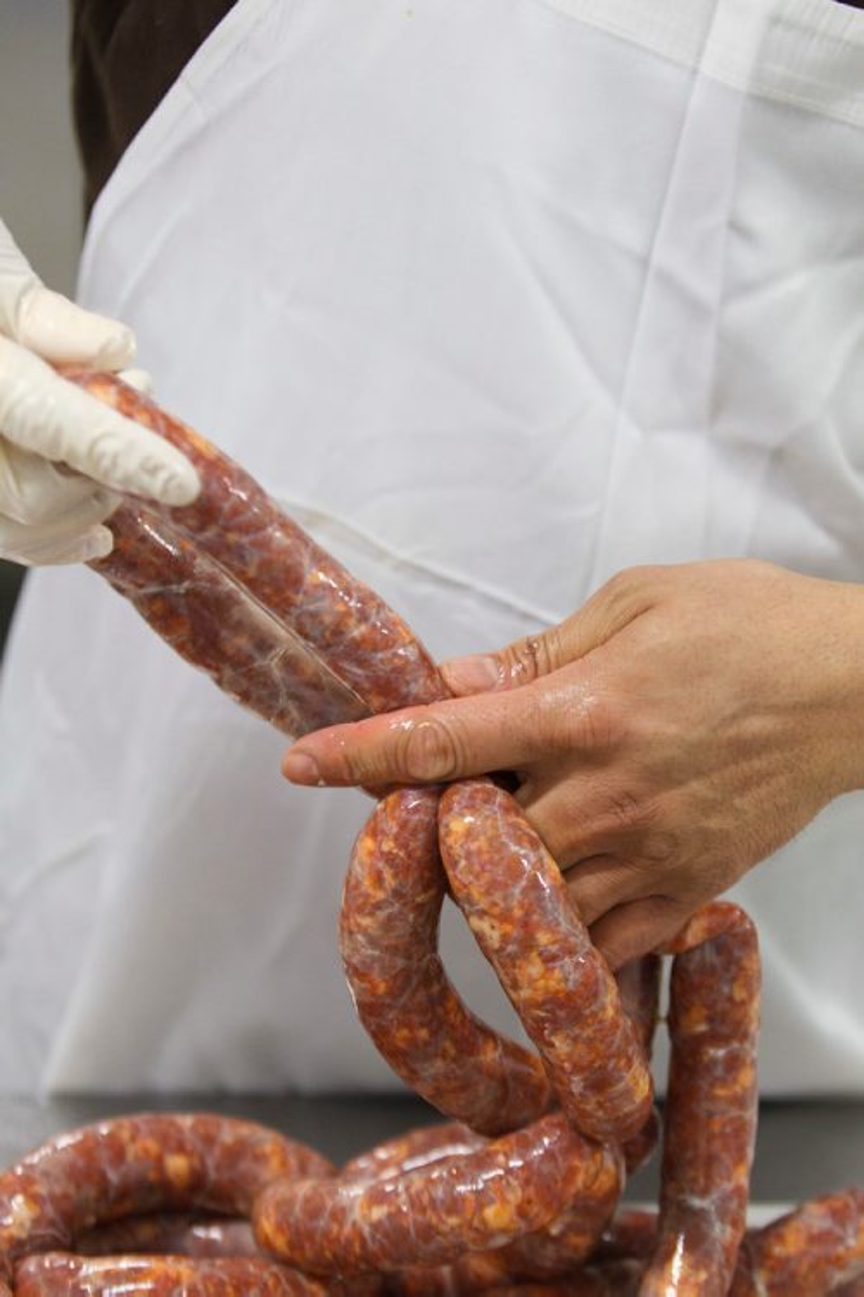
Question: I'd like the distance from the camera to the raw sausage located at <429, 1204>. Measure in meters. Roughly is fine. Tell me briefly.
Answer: Somewhere near 0.83 meters.

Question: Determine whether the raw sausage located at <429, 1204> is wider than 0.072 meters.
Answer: Nope

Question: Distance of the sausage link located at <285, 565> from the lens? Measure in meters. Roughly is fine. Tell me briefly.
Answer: The depth is 0.78 meters.

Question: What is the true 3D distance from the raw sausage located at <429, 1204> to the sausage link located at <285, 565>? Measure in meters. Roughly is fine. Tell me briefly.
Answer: I'd say 0.22 meters.

